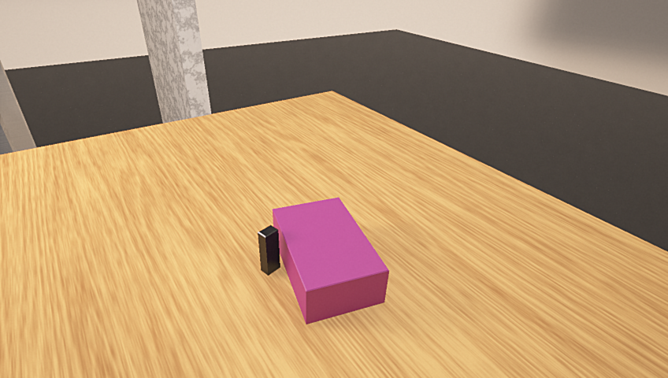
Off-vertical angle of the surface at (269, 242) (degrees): 0
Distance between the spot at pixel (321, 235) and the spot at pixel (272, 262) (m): 0.056
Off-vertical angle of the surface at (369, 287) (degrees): 0
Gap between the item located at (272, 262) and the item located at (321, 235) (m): 0.004
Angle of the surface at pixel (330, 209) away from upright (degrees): 90
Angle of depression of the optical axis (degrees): 32
